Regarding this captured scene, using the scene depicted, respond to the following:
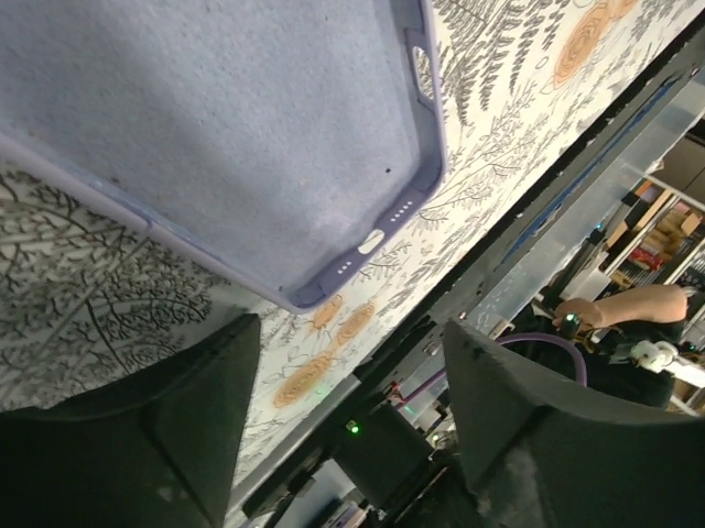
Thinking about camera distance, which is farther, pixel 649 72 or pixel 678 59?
pixel 678 59

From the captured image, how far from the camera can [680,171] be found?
12.717ft

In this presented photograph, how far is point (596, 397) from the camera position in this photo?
8.1 cm

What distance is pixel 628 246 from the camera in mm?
3759

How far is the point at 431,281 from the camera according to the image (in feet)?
0.915

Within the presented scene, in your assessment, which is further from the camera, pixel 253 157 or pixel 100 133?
pixel 253 157

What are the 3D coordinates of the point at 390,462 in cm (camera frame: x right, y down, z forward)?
(2.6, 13.8, 30.3)

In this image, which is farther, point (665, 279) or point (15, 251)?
point (665, 279)

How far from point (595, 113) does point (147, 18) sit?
31.5cm

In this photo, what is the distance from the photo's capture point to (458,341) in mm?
126

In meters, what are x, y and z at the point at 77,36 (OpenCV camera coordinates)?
(-0.041, -0.035, 0.063)

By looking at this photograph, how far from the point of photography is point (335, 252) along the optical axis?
159mm

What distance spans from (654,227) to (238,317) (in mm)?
4567

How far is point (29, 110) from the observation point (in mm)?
65

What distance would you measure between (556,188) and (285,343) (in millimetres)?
284

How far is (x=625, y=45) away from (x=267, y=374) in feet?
0.893

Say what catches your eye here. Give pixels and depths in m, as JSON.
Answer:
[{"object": "case", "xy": [220, 121], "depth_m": 0.090}]

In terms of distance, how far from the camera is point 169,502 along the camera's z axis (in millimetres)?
77
